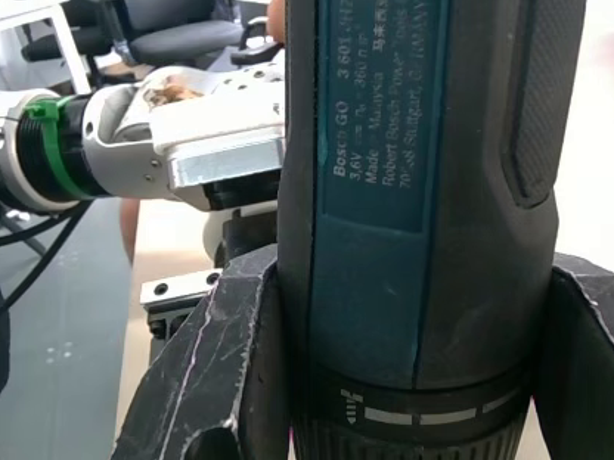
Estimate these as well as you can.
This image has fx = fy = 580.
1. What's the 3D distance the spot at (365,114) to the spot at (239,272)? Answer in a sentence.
The distance is about 3.1 cm.
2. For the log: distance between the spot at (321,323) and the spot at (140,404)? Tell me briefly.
approx 2.3 cm
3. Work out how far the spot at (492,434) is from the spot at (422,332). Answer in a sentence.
That's roughly 2.1 cm.
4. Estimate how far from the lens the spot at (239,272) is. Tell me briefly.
Looks like 8.1 cm.
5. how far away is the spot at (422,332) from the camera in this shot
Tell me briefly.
About 6.8 cm.
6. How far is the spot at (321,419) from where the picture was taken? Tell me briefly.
Roughly 8.1 cm.
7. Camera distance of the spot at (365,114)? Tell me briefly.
Approximately 6.2 cm.
